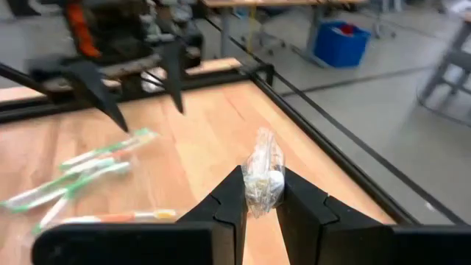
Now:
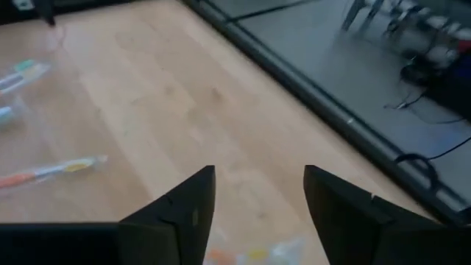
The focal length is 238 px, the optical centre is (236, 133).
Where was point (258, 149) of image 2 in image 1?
hidden
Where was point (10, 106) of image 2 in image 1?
[128, 161]
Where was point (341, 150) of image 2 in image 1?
hidden
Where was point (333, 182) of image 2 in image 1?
on the gripper
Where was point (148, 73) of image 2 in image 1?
[225, 145]
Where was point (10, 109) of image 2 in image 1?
[128, 164]
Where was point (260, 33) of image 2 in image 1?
[326, 106]
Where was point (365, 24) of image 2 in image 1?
[446, 101]
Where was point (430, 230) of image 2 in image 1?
on the gripper
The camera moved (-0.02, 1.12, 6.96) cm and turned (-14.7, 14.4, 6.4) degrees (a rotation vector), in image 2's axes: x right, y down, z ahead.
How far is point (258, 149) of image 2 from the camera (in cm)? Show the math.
Same point in image 1: hidden, so can't triangulate
Depth by eye ≈ 36.3 cm
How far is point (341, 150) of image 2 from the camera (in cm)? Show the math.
Same point in image 1: hidden, so can't triangulate
Depth by eye ≈ 38.5 cm
